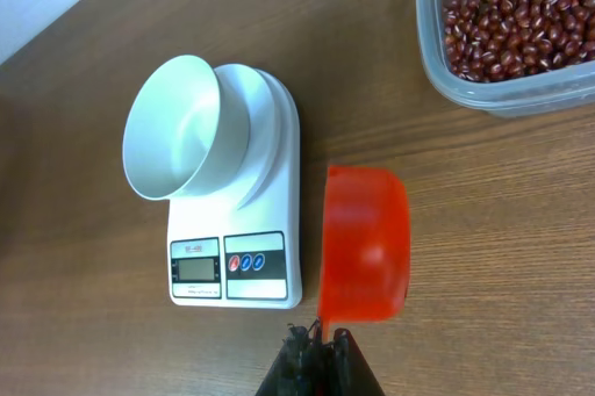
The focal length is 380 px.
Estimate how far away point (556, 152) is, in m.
0.233
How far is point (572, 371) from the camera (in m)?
0.211
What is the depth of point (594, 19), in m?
0.193
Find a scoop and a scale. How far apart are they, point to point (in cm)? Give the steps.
Scoop: at (365, 274), depth: about 11.3 cm
Scale: at (226, 178), depth: about 30.8 cm
Difference across the image: about 10.4 cm
Depth difference = 30.8 - 11.3 = 19.5 cm
Straight-line distance = sqrt(difference across the image^2 + depth difference^2) = sqrt(10.4^2 + 19.5^2) = 22.1 cm
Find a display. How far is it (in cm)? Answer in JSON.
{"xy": [194, 267], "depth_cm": 35.6}
